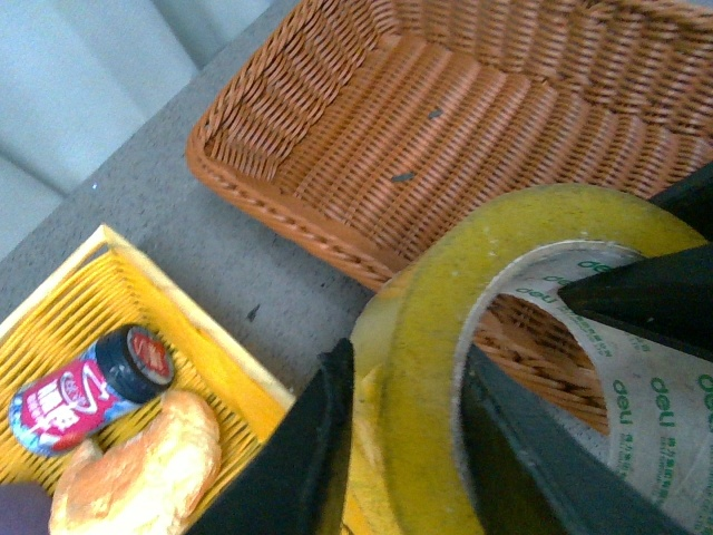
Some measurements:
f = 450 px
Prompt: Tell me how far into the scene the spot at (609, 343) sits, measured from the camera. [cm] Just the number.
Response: 13.8

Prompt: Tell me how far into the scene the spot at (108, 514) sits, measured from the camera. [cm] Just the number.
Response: 21.4

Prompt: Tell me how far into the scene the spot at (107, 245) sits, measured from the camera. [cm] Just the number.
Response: 27.6

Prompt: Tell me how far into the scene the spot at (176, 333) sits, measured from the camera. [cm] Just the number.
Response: 26.9

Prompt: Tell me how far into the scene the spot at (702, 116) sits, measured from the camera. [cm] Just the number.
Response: 27.4

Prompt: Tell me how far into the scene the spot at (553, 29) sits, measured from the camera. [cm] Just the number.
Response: 29.4

